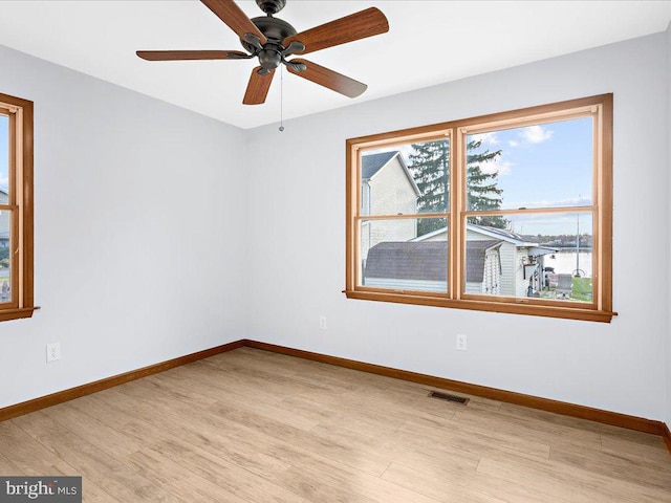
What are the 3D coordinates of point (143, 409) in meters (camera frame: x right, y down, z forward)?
(-1.42, 1.16, 2.79)

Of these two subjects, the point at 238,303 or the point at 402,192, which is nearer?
the point at 402,192

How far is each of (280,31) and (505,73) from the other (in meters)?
1.90

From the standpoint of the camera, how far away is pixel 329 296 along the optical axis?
3893 millimetres

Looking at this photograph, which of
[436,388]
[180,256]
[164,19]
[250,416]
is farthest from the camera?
[180,256]

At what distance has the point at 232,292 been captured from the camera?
4.35 meters

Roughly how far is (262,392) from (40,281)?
1864 millimetres

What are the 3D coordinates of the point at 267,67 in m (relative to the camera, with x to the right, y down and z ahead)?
(-0.37, -1.00, 2.05)

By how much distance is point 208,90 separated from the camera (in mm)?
3334

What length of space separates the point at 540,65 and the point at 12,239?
13.3 ft

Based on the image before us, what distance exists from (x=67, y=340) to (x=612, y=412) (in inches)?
157

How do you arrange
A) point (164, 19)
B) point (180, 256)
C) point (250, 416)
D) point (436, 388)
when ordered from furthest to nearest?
1. point (180, 256)
2. point (436, 388)
3. point (250, 416)
4. point (164, 19)

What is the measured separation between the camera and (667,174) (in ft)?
7.79

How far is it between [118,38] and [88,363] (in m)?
2.45

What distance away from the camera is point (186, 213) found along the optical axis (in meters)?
3.84

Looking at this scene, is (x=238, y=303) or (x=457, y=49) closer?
(x=457, y=49)

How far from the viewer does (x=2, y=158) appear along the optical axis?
2.70 meters

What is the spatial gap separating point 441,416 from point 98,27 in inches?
135

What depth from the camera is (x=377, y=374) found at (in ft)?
11.6

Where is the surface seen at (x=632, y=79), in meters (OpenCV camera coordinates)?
(1.95, -1.13, 2.49)

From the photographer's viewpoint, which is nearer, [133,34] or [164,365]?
[133,34]

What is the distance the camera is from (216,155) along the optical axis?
4145 millimetres

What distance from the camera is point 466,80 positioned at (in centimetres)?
310
